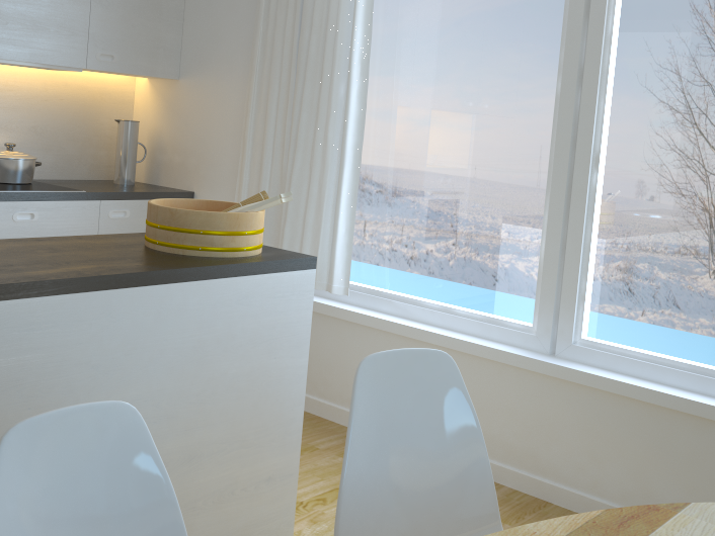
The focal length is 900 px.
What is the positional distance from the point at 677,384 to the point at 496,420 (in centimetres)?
74

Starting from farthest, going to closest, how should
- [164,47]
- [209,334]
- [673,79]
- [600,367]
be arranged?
[164,47] → [600,367] → [673,79] → [209,334]

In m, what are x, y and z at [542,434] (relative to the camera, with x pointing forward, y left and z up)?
(3.61, -0.72, -0.64)

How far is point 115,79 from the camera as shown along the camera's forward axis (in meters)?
4.96

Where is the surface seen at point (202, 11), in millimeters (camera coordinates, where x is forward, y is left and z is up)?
(4680, 835, 1376)

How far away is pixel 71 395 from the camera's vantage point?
7.42 ft

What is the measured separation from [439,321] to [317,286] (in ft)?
1.91

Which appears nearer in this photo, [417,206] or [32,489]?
[32,489]

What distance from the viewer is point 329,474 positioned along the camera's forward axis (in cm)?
365

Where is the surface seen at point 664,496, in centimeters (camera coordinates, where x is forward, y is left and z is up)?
(332, -108, -80)

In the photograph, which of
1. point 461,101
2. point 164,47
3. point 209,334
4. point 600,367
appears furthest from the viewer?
point 164,47

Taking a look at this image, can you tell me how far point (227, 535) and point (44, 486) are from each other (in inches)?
58.3

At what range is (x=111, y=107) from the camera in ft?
16.3

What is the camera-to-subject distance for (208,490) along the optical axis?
2704 millimetres

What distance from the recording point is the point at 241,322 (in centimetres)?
269

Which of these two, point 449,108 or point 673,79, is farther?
point 449,108

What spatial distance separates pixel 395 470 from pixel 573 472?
1744mm

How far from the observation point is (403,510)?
199 cm

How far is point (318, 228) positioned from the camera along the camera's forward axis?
4109mm

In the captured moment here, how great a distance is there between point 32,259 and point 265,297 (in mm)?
703

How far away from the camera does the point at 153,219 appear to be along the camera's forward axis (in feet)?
9.01

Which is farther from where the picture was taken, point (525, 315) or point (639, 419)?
point (525, 315)

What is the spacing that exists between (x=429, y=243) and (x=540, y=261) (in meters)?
0.54
